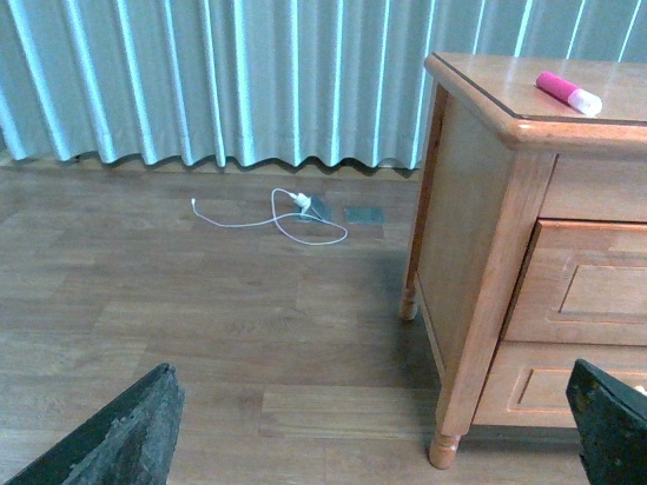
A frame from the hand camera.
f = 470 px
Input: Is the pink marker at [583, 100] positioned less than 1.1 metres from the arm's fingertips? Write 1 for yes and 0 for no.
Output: 1
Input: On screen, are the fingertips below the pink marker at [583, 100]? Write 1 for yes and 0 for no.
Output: 1
